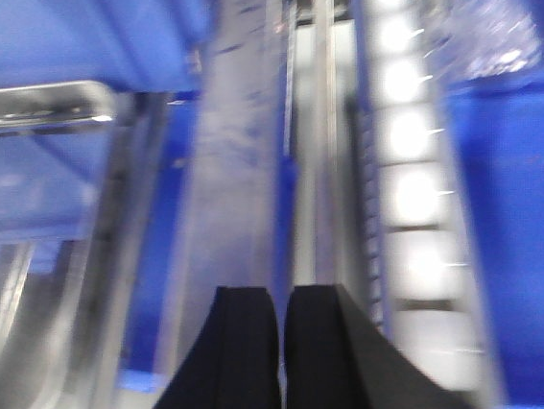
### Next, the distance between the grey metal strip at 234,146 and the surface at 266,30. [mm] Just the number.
80

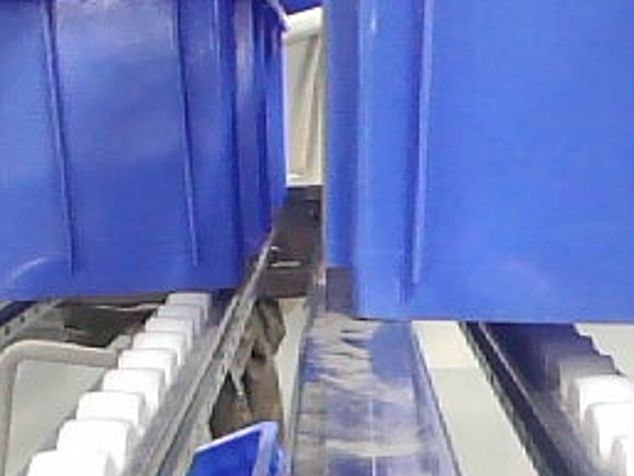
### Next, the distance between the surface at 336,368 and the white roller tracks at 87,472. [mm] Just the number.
96

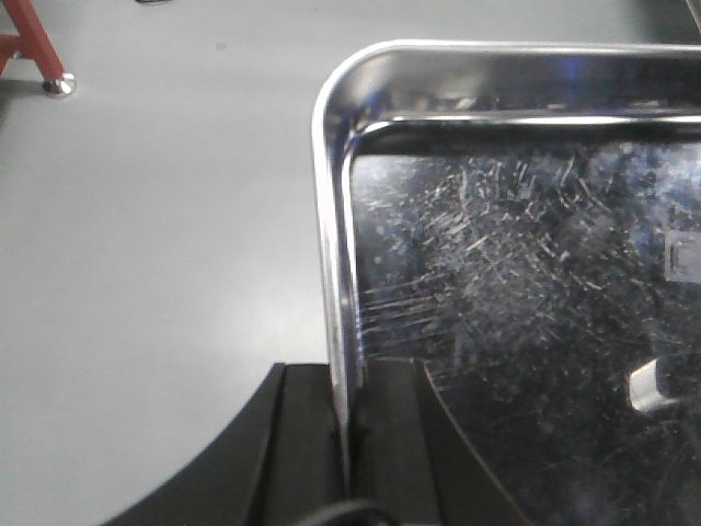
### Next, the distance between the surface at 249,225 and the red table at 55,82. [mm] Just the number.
622

